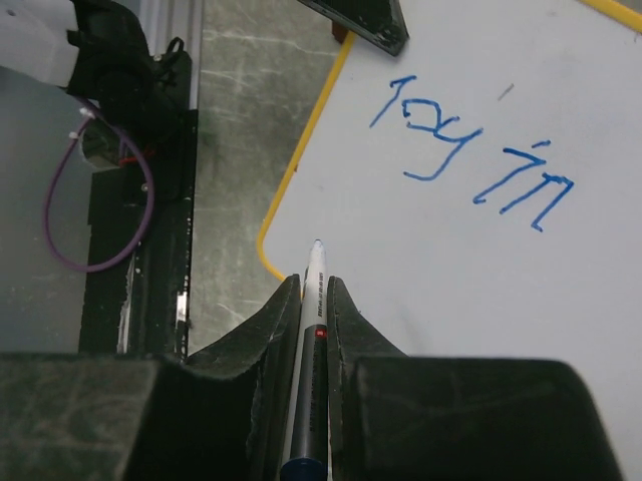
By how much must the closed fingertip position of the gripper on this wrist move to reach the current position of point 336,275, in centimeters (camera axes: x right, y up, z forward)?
(1.1, -1.1, 17.3)

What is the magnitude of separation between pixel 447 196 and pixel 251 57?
1.122 ft

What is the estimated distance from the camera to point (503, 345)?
0.903 ft

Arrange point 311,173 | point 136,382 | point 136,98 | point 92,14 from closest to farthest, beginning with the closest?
1. point 136,382
2. point 311,173
3. point 92,14
4. point 136,98

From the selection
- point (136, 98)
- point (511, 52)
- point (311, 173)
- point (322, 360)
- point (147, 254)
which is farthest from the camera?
point (147, 254)

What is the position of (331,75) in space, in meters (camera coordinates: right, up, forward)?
(0.002, 0.112, 0.271)

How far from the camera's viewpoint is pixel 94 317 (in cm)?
41.3

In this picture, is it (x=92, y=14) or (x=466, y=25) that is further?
(x=92, y=14)

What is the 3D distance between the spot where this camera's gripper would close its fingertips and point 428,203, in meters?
0.147

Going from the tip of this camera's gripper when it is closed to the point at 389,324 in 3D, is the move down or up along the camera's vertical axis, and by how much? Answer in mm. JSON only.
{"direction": "down", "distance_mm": 51}

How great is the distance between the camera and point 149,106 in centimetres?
40.1

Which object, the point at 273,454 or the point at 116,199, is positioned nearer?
the point at 273,454

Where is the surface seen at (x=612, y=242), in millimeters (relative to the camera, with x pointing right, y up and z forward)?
(163, -2, 225)

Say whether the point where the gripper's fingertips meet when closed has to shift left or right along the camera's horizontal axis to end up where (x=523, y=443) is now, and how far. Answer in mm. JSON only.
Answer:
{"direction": "right", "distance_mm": 20}

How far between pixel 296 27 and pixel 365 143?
292 millimetres

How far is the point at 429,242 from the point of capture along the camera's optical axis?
0.910ft

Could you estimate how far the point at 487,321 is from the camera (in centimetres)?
27.6

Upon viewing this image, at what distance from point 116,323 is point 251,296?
14.6cm

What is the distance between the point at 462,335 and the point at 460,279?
45mm

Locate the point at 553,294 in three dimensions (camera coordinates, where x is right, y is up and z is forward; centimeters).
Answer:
(14.2, -3.5, 24.9)

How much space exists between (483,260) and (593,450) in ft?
0.816

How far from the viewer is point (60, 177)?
46.9 centimetres

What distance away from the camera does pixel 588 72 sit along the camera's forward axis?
20.5 cm

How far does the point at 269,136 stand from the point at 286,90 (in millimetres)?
62

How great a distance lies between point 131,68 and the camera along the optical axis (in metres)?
0.350

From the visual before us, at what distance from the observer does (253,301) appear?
0.395 m

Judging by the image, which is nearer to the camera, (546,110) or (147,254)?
(546,110)
